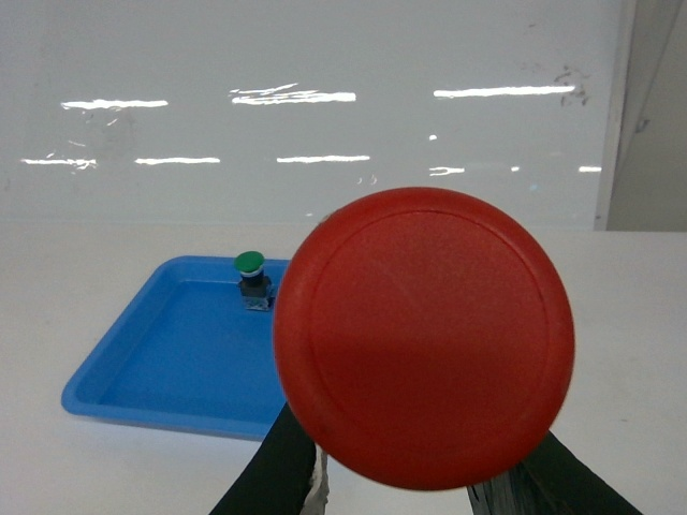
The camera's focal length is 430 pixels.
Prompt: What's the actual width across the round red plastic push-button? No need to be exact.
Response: 4 centimeters.

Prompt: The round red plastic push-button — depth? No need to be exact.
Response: 6 centimeters.

